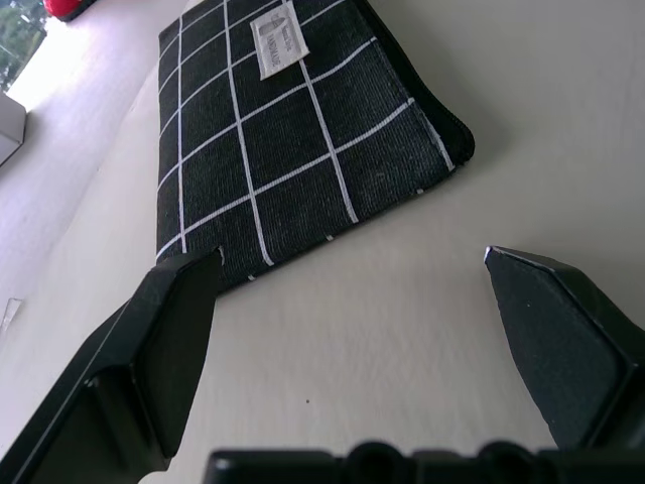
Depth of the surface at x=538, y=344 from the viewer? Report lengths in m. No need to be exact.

0.08

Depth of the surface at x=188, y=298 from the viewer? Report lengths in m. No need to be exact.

0.08

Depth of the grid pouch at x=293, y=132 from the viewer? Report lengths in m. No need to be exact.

0.16

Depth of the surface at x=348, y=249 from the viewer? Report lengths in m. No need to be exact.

0.14

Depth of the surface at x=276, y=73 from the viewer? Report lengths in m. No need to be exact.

0.18

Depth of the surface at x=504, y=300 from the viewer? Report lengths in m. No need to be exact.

0.09

